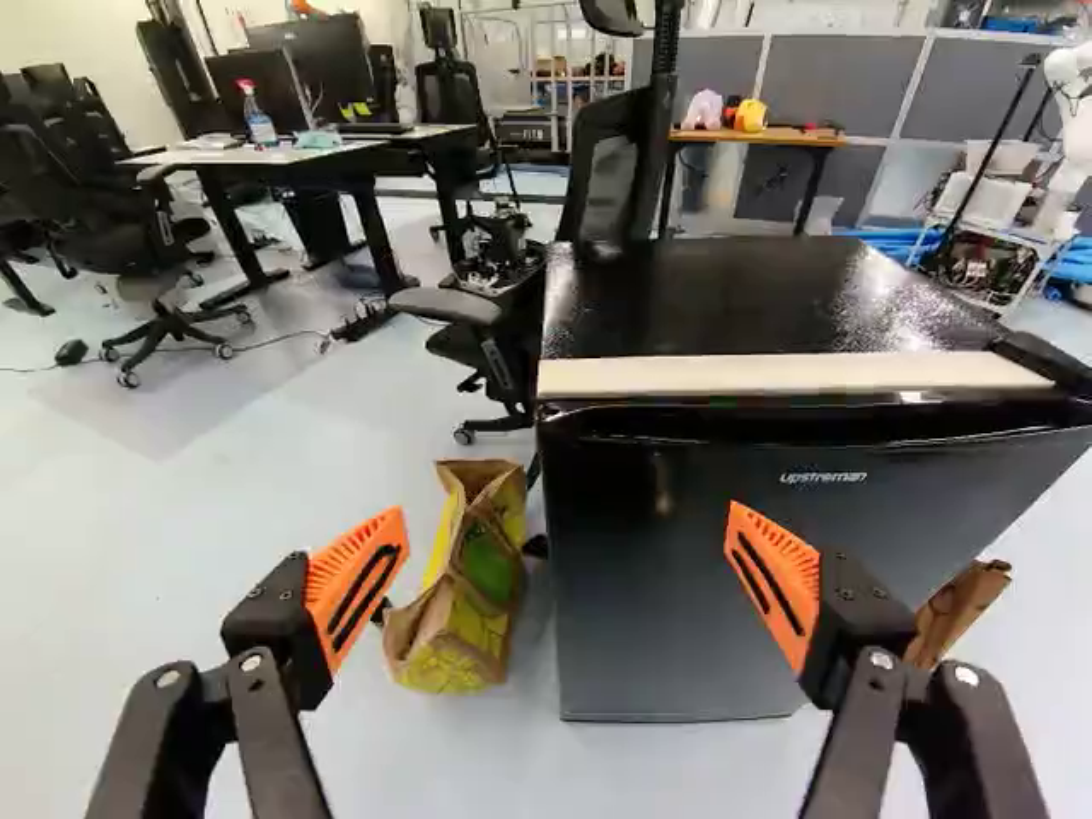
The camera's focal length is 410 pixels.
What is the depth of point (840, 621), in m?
0.112
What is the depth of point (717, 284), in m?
0.473
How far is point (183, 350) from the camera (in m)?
2.026
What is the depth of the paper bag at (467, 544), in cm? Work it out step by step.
True span: about 48.2 cm
Opposite edges: (434, 691), (486, 460)
Span in the image = sqrt((486 - 434)^2 + (691 - 460)^2) = 237 px
Depth = focal length * true span / span in the image = 410 * 48.2 / 237 = 83.4 cm
